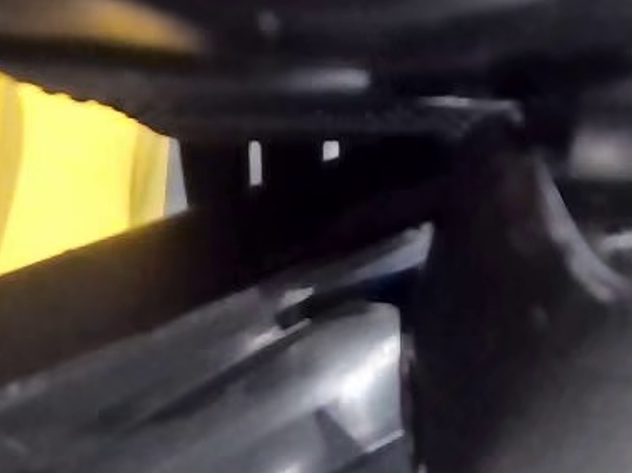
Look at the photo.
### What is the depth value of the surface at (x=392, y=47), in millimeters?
Estimated at 49 millimeters.

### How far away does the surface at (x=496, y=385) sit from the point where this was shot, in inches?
2.3 inches from the camera.

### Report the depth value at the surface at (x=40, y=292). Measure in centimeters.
Approximately 7.7 centimeters.

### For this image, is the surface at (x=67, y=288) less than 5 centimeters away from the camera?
No

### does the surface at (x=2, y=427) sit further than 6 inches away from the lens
No

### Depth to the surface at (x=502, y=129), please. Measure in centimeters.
Its depth is about 5.6 centimeters.

